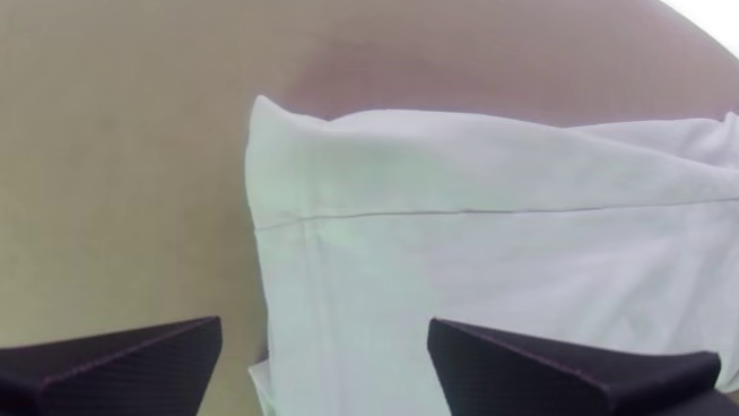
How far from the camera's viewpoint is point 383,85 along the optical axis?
20.1cm

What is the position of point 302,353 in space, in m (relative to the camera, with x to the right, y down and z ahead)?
(-0.031, 0.070, 0.176)

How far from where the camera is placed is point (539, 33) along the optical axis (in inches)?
8.99

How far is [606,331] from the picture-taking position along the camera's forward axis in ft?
0.68

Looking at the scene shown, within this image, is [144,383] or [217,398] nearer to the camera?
[144,383]

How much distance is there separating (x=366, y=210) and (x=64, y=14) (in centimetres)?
23.3

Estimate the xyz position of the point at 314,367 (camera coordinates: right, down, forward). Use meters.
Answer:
(-0.025, 0.077, 0.176)

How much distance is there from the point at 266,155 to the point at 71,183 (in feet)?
0.36

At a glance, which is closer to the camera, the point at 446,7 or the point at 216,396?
the point at 216,396

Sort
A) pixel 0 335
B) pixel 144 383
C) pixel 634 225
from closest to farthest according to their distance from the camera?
pixel 144 383 < pixel 0 335 < pixel 634 225

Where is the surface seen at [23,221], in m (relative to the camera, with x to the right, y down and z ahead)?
(-0.192, 0.004, 0.154)

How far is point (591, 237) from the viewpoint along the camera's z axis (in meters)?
0.21

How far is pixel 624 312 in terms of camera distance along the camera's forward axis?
0.691 ft

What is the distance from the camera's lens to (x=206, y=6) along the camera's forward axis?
19.0 centimetres

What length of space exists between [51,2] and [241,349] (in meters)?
0.26

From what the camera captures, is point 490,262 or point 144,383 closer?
point 144,383

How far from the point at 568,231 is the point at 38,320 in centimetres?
30.8

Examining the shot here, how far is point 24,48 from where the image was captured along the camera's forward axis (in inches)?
6.47

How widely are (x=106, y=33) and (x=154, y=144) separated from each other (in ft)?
0.28

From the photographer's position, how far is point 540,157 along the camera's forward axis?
0.21 metres

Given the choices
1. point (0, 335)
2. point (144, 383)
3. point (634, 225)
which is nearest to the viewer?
point (144, 383)

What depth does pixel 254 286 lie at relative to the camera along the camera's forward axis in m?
0.18

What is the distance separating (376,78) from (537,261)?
133mm
